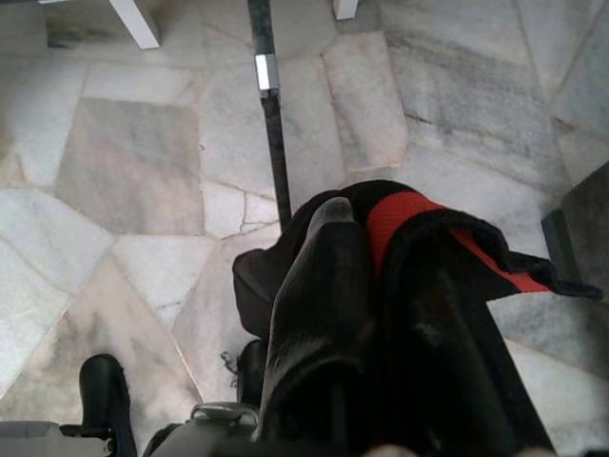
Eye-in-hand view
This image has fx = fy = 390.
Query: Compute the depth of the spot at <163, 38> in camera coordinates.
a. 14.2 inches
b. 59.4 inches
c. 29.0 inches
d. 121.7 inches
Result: c.
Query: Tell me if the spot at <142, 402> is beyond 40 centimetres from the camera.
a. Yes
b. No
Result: a.
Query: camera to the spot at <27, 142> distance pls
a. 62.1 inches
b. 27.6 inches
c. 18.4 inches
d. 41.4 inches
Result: b.
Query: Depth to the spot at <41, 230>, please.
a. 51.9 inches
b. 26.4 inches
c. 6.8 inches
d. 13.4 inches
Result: b.
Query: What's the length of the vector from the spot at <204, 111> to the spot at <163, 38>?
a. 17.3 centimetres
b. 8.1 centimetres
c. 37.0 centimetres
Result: a.
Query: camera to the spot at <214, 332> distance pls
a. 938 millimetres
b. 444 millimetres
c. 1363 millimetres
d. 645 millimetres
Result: d.
